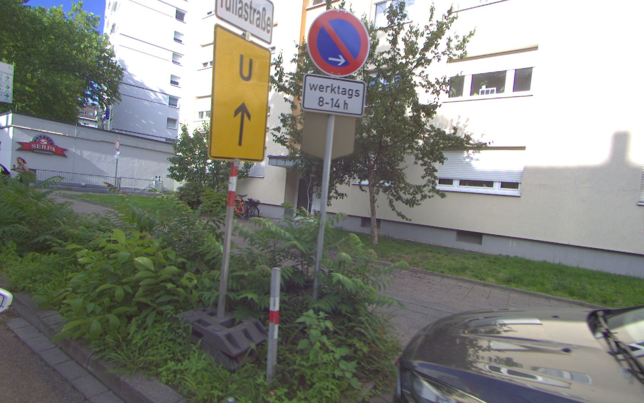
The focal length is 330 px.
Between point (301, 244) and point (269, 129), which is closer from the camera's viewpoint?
point (269, 129)

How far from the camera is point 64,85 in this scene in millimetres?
28450

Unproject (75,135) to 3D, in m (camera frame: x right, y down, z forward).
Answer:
(-17.77, -5.15, 23.69)

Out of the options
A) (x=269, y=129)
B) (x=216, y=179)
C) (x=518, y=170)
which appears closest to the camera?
(x=269, y=129)

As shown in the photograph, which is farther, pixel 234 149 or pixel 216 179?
pixel 216 179

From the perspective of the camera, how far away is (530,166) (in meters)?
9.26

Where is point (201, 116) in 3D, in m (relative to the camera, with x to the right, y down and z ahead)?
(-7.03, -5.18, 19.00)

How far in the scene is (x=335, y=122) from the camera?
121 inches

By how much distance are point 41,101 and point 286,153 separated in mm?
27444

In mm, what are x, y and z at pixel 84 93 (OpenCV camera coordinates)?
(-24577, -11498, 33973)

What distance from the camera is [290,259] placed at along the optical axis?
7.10 m

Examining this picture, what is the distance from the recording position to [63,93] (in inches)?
1096

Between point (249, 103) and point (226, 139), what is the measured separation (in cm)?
34

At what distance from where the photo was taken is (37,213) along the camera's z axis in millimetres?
4905

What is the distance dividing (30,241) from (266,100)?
448 centimetres

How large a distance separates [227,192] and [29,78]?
22.9 m

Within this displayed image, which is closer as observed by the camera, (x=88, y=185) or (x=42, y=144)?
(x=42, y=144)

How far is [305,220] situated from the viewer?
14763 mm

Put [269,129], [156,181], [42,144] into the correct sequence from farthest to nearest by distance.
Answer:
[156,181] > [42,144] > [269,129]

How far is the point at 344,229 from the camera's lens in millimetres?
12457

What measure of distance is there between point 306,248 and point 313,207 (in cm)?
598

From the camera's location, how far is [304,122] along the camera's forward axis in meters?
3.04

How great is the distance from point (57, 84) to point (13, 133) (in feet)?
32.4
